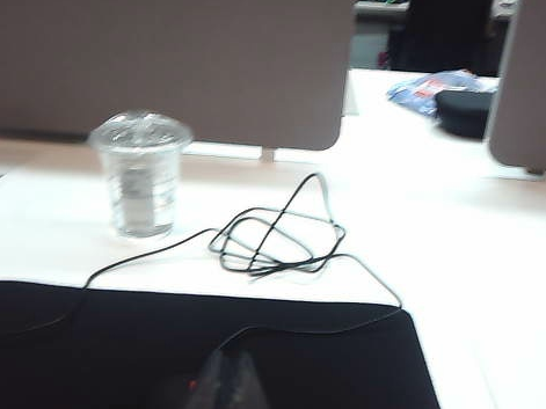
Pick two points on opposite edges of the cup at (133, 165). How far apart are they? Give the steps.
Real size ~ 12.7 cm
Opposite edges: (119, 231), (146, 110)
Size in the image = sqrt((146 - 119)**2 + (231 - 110)**2) = 124 px
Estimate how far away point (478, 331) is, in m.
0.430
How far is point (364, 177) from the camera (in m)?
0.720
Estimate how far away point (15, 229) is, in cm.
54.2
